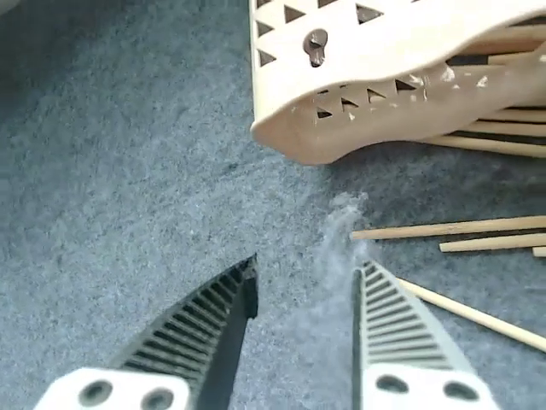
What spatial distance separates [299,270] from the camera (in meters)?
0.240

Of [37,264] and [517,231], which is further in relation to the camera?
[37,264]

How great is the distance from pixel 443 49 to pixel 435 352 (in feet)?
0.318

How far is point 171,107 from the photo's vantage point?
30.9 cm

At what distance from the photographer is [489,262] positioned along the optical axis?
0.189 meters

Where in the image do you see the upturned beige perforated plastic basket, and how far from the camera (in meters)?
[384,60], 0.139 meters

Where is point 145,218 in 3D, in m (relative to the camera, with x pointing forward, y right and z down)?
(0.313, -0.103, 0.011)

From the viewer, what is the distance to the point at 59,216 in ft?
1.217

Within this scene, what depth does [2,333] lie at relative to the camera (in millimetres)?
406

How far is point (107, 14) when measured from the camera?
361 mm

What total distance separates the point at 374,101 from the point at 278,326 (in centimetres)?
14.7

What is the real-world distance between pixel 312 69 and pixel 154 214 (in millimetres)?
199

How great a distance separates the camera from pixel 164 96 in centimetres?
31.4

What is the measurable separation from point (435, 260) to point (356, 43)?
0.118m

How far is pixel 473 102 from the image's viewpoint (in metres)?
0.192

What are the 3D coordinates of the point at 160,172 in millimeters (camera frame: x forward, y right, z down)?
(308, -89, -26)

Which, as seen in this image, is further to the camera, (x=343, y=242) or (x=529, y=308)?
(x=343, y=242)

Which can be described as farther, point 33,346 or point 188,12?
point 33,346
